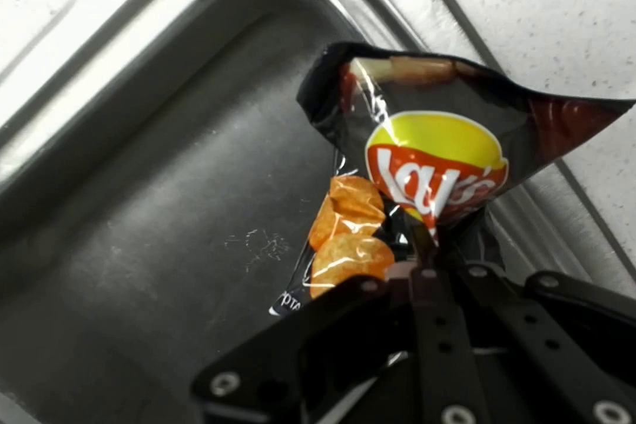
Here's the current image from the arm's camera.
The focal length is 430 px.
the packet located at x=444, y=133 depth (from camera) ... 14.3 centimeters
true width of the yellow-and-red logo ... 4.5 centimeters
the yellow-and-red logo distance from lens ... 14.4 centimeters
